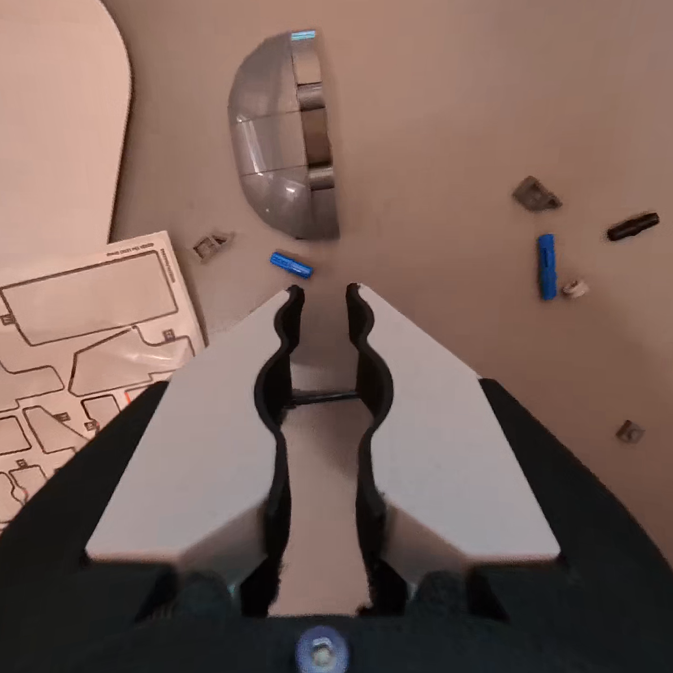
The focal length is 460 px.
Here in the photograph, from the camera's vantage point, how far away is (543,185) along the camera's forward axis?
0.17 m

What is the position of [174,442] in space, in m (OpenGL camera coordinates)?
(-0.028, -0.019, -0.079)

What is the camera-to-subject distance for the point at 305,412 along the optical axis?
0.620ft

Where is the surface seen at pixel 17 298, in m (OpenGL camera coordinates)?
(-0.113, 0.013, -0.158)

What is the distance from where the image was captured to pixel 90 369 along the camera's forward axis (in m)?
0.17

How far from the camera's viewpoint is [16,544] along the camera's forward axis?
63 millimetres

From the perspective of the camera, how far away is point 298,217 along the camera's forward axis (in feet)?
0.52

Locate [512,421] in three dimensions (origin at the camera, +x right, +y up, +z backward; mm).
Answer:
(32, -16, -85)

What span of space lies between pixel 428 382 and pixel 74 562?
0.07 m

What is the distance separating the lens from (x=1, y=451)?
0.18 metres

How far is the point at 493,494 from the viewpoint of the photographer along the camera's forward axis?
7.1 centimetres

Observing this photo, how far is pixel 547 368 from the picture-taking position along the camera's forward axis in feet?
0.61

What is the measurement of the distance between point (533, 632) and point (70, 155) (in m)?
0.18

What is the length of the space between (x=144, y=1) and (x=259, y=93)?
46 millimetres

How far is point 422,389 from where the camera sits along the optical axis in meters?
0.09
